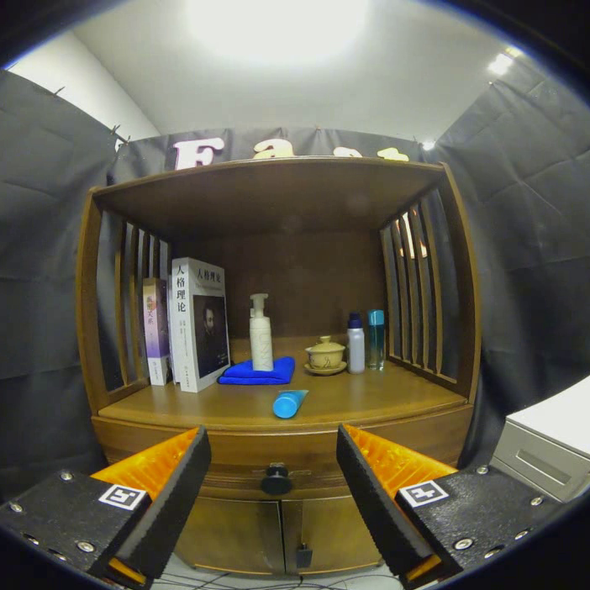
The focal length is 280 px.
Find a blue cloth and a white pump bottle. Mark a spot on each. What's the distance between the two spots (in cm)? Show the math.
Blue cloth: at (238, 375), depth ~ 50.5 cm
White pump bottle: at (260, 322), depth ~ 55.1 cm
Offset in the image plane ~ 12.0 cm
Depth offset = 55.1 - 50.5 = 4.6 cm
Straight-line distance = sqrt(offset in the image plane**2 + depth offset**2) = sqrt(12.0**2 + 4.6**2) = 12.9 cm
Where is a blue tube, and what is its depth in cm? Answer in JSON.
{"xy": [290, 397], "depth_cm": 33.5}
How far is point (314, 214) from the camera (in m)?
0.52
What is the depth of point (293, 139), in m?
1.17
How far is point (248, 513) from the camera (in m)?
0.27
